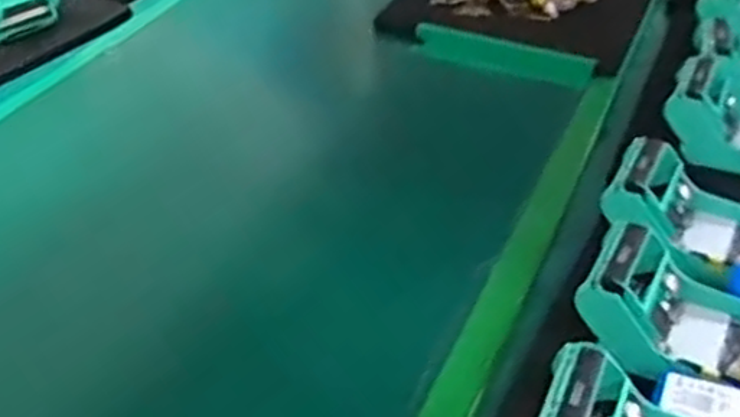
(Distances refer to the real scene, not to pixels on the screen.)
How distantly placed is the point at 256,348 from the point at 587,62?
40.2 centimetres

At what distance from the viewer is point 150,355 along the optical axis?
845mm

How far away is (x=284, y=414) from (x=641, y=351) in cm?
38.7

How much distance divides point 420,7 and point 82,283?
0.42m

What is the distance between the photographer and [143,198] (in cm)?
83.3

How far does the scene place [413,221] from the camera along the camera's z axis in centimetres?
75.4

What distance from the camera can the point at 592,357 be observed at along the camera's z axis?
1.591 feet

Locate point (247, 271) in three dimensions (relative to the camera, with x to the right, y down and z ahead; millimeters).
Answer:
(-110, 57, 816)

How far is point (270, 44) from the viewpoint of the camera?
1123 millimetres

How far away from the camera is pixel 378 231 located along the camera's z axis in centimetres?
76.0

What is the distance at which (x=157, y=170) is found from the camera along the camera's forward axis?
2.715ft

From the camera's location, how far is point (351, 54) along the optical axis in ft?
4.08

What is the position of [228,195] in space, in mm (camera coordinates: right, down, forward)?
(-126, -12, 813)

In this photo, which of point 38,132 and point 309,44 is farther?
point 309,44

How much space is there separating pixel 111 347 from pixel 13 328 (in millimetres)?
92

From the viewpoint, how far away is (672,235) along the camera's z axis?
624 millimetres

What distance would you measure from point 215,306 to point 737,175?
471 mm

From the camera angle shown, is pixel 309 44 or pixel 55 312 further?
pixel 309 44

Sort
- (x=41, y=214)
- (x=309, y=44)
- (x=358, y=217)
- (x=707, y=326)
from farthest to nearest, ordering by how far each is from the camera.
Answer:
(x=309, y=44) → (x=41, y=214) → (x=358, y=217) → (x=707, y=326)

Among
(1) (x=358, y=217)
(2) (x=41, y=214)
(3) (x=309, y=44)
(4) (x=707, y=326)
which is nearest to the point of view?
(4) (x=707, y=326)

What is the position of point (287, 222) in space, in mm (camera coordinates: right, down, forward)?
(-72, 13, 794)

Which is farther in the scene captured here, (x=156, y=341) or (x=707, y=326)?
(x=156, y=341)

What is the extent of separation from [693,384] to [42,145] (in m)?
0.60
